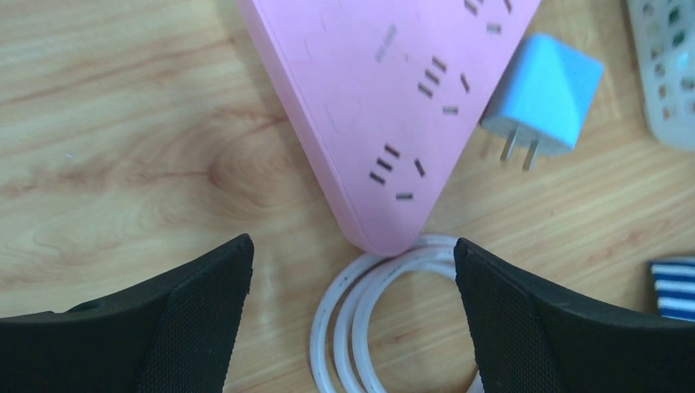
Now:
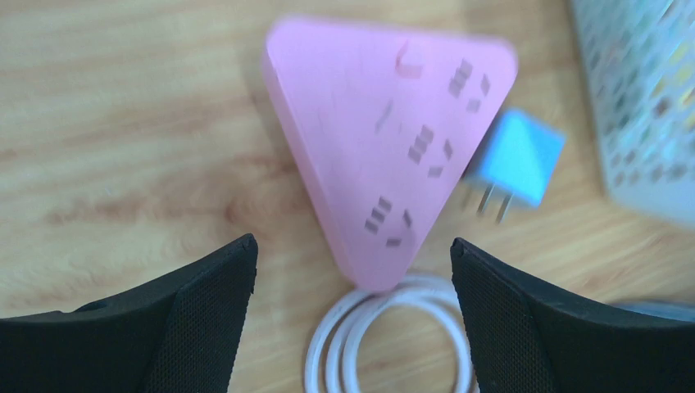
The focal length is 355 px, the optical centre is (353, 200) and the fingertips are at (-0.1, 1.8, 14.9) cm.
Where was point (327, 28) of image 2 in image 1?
out of view
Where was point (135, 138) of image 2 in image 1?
[97, 94]
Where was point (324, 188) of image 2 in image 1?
[321, 141]
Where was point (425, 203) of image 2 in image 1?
[440, 149]
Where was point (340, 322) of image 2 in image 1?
[347, 292]
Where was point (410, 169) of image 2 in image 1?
[420, 110]
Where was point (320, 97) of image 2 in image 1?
[307, 25]
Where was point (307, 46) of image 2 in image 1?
out of view
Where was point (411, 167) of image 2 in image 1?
[421, 107]
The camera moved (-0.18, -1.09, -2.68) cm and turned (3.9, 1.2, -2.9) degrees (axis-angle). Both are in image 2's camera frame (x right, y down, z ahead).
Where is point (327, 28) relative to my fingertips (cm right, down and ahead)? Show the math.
Match in image 1: out of view, so can't triangulate
Depth by eye ≈ 16.3 cm
Right of the camera = (x - centre x) · depth / focal length = (327 - 353) · 16.3 / 355 = -1.2 cm
Down from the camera = (y - centre y) · depth / focal length = (28 - 200) · 16.3 / 355 = -7.9 cm
Offset = (right, down, depth) - fingertips = (-1.2, -7.9, 16.3) - (-0.1, 1.8, 14.9) = (-1.1, -9.7, 1.4) cm
Would closing now pinch that exact spot? no
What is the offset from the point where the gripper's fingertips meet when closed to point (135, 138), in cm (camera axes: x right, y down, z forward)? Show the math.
Match in image 1: (97, 94)
Lens distortion: small
Corrected for the turn = (97, 94) rotated by (-3.9, -1.2, 2.9) degrees = (96, 106)
Parallax in x = 96 - 135 = -39 px
Pixels from centre = 96 - 353 = -257 px
Depth = (focal length · move right - pixels from centre · move ahead) / parallax = (355 · (-0.18) - (-257) · (-2.68)) / (-39) = (-63.9 - 688.76) / (-39) = -752.66 / (-39) = 19.3 cm
Right of the camera ≈ -12.0 cm
Down from the camera ≈ -3.4 cm
Offset = (right, down, depth) - fingertips = (-12.0, -3.4, 19.3) - (-0.1, 1.8, 14.9) = (-11.9, -5.2, 4.4) cm
Would closing now pinch that exact spot? no
